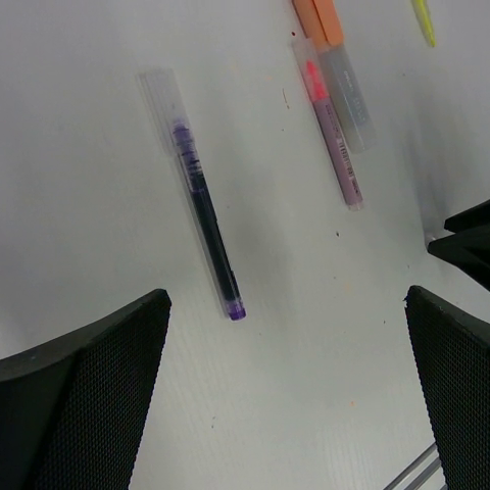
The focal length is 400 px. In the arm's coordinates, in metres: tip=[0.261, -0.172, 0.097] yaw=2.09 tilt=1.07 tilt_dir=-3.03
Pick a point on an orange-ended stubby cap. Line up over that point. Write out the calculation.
Orange-ended stubby cap: at (319, 17)
Where the gripper would land: (194, 288)
Gap right in the image: about 0.075 m
Gap up in the image: about 0.173 m
Image right, in the arm's axes = (cos(yaw), sin(yaw)) = (cos(2.09), sin(2.09)) = (-0.496, 0.868)
Image up, in the arm's axes = (-sin(yaw), cos(yaw)) = (-0.868, -0.496)
Move = gap right * image right + gap up * image up = 0.075 * (-0.496, 0.868) + 0.173 * (-0.868, -0.496) = (-0.187, -0.021) m
New position = tip + move = (0.261, -0.172) + (-0.187, -0.021) = (0.074, -0.193) m
Length of the move = sqrt((-0.187)^2 + (-0.021)^2) = 0.188 m
Lined up before moving (within 0.02 m)? 0.188 >= 0.02, so no
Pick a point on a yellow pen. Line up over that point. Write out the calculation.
Yellow pen: at (428, 26)
Where the gripper would land: (194, 288)
Gap right in the image: about 0.202 m
Gap up in the image: about 0.217 m
Image right, in the arm's axes = (cos(yaw), sin(yaw)) = (cos(2.09), sin(2.09)) = (-0.496, 0.868)
Image up, in the arm's axes = (-sin(yaw), cos(yaw)) = (-0.868, -0.496)
Move = gap right * image right + gap up * image up = 0.202 * (-0.496, 0.868) + 0.217 * (-0.868, -0.496) = (-0.289, 0.068) m
New position = tip + move = (0.261, -0.172) + (-0.289, 0.068) = (-0.028, -0.104) m
Length of the move = sqrt((-0.289)^2 + 0.068^2) = 0.297 m
Lined up before moving (within 0.02 m)? 0.297 >= 0.02, so no
